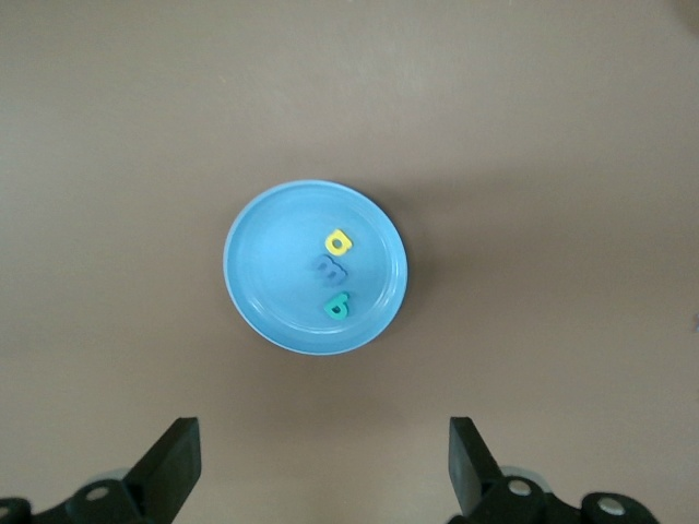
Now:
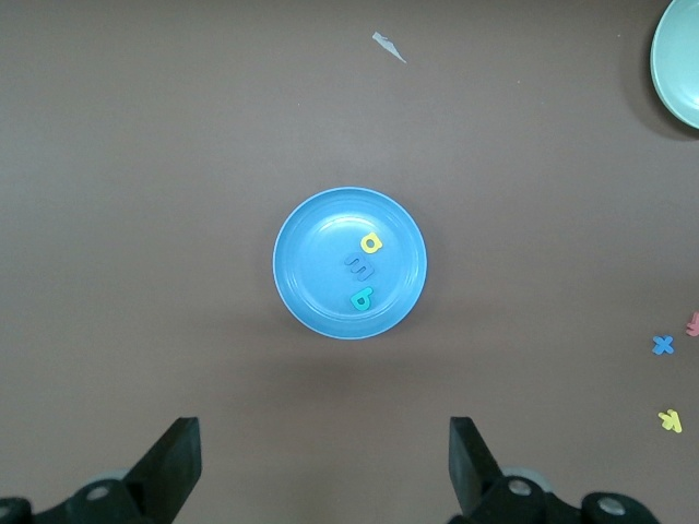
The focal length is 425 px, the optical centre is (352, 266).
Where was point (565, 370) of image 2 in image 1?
[584, 364]
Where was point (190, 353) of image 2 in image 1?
[160, 375]
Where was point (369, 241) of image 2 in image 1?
[336, 241]
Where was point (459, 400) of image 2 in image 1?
[460, 403]
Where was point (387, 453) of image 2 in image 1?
[385, 459]
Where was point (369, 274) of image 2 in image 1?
[341, 278]
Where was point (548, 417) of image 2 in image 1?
[566, 414]
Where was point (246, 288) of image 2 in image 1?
[205, 305]
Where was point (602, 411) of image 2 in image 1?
[630, 403]
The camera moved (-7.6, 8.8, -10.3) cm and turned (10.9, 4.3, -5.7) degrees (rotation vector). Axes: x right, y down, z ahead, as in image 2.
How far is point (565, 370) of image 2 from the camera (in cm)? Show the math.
In image 1: (584, 364)
Lens distortion: small
Without the rotation = (584, 364) rotated by (-10.9, -4.3, 5.7) degrees = (543, 471)
Shift in y = 471 - 370 = 101 px
Pixels from centre = 471 - 266 = 205 px
Depth = (focal length × move down - pixels from centre × move ahead) / shift = (425 × 8.8 - 205 × (-10.3)) / 101 = (3740 - (-2111.5)) / 101 = 5851.5 / 101 = 57.9 cm
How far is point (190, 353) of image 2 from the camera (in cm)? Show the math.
In image 1: (160, 375)
Lens distortion: small
Without the rotation = (160, 375) rotated by (-10.9, -4.3, 5.7) degrees = (90, 449)
Shift in x = 90 - 190 = -100 px
Pixels from centre = 90 - 352 = -262 px
Depth = (focal length × move right - pixels from centre × move ahead) / shift = (425 × (-7.6) - (-262) × (-10.3)) / (-100) = (-3230 - 2698.6) / (-100) = -5928.6 / (-100) = 59.3 cm
